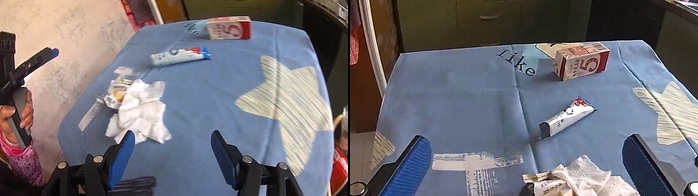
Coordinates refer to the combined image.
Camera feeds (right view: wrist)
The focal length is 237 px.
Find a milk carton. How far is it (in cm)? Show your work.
Position in the image: (582, 61)
Endpoints: (579, 44), (586, 75)
Size in the image = sqrt((586 - 579)^2 + (75 - 44)^2) = 32 px
True size: about 6.5 cm
Depth = focal length * true size / size in the image = 237 * 6.5 / 32 = 48.1 cm
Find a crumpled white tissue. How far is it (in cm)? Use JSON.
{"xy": [607, 192], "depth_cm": 23.8}
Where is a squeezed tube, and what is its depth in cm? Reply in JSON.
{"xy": [567, 117], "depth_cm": 32.9}
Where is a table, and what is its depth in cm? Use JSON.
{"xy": [457, 90], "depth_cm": 40.6}
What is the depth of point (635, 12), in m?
1.16
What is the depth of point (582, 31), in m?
1.68
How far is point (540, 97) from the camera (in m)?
0.41
